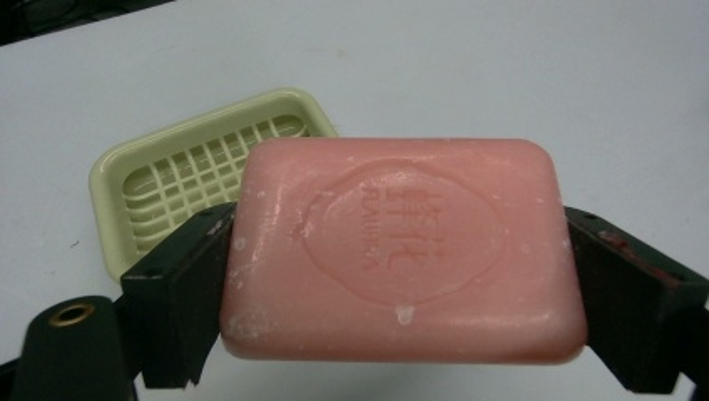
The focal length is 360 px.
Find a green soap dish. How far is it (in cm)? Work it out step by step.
Location: (168, 174)
Opposite edges: (97, 225), (300, 91)
Apparent size = √((300 − 97)² + (225 − 91)²) = 243 px
Real size ≈ 12.0 cm
Depth = focal length × real size / apparent size = 360 × 12.0 / 243 = 17.8 cm
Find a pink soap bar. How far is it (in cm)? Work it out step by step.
Location: (402, 258)
Opposite edges: (231, 250), (571, 250)
Apparent size = 571 − 231 = 340 px
Real size ≈ 6.9 cm
Depth = focal length × real size / apparent size = 360 × 6.9 / 340 = 7.3 cm
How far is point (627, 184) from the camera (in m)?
0.22
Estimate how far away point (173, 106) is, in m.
0.24
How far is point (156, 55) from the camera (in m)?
0.27
